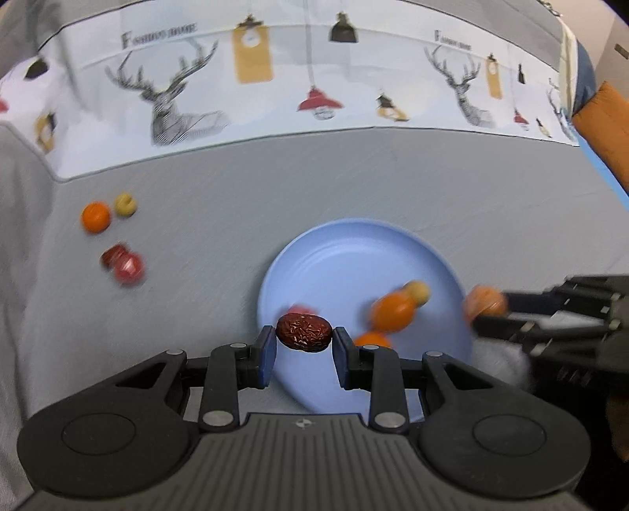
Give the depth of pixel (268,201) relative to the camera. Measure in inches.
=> approx. 13.0 inches
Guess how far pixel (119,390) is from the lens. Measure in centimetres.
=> approx. 6.3 centimetres
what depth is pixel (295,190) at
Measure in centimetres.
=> approx. 34.5 centimetres
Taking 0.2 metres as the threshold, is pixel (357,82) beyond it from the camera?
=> yep
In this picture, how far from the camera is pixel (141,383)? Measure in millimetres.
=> approx. 76 millimetres
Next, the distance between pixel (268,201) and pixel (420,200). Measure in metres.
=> approx. 0.197 metres
